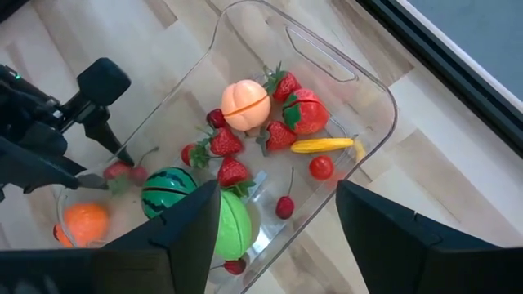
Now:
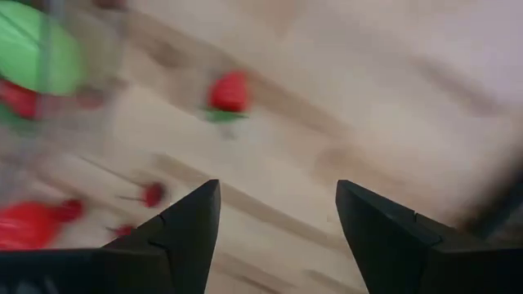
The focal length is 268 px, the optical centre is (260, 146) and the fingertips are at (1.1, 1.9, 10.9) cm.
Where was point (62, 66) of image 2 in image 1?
[245, 235]
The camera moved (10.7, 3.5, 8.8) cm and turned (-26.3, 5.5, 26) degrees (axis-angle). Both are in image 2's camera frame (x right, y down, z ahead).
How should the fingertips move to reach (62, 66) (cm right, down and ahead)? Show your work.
In image 1: (245, 235)
Lens distortion: small
With the camera's turn undone = (245, 235) rotated by (26.3, -5.5, -26) degrees = (233, 116)
Disparity in x = 233 - 62 = 171 px
Pixels from centre = 233 - 260 = -27 px
Depth = (focal length · move right - pixels from centre · move ahead) / disparity = (268 · 10.7 - (-27) · 8.8) / 171 = (2867.6 - (-237.6)) / 171 = 3105.2 / 171 = 18.2 cm
Right of the camera ≈ -13.7 cm
Down from the camera ≈ -5.5 cm
From the fingertips = (right, down, depth) - fingertips = (-13.7, -5.5, 18.2) - (1.1, 1.9, 10.9) = (-14.8, -7.4, 7.3) cm
Would closing now pinch that exact spot? no
